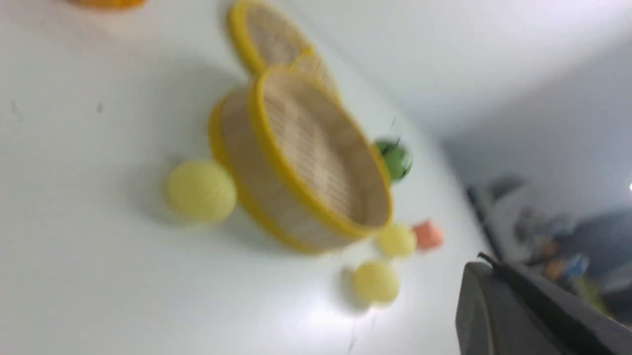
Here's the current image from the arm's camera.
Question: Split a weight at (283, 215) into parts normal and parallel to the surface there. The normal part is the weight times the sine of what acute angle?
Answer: 11°

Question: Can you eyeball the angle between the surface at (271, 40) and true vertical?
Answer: 87°

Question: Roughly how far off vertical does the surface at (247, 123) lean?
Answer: 6°

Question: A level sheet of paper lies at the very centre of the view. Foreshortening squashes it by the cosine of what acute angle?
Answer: 65°

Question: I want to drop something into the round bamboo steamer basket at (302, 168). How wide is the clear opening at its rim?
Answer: 7.6 inches

